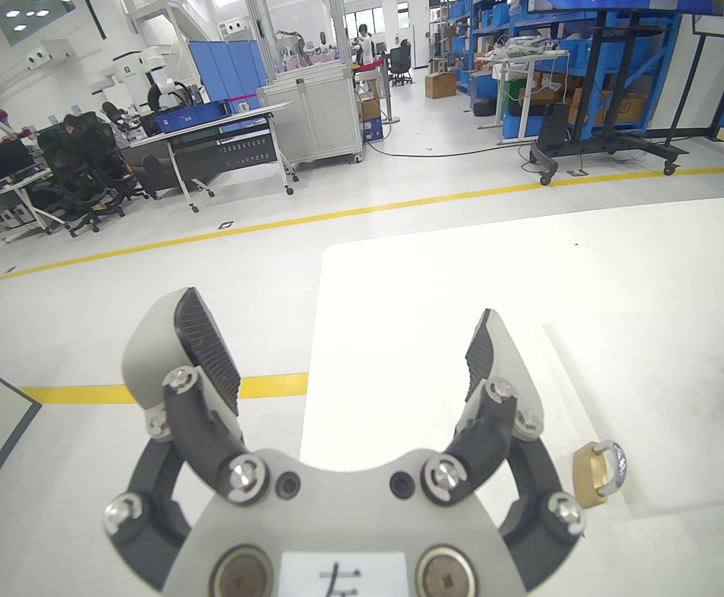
- I want to know how far the surface at [597, 542] is from the camera. Answer in m. No need to be exact.
- I'd say 0.2 m.
- How distant is the surface at [409, 206] from the surface at [113, 119]? Answer in m. No need to be exact.
- roughly 3.2 m
- Which object, the surface at [113, 119] or the surface at [271, 320], has more distance to the camera?
- The surface at [113, 119].
- Need depth of the surface at [318, 259] from the camera. Answer in m. No need to be exact.
- It's about 1.7 m away.
- What is the distance between the camera and the surface at [521, 127]? Answer in m. No need to be exact.
- Its depth is about 2.4 m.
- I'm trying to tell which is farther from the camera, the surface at [189, 227] or the surface at [409, 206].
- Farther: the surface at [189, 227]
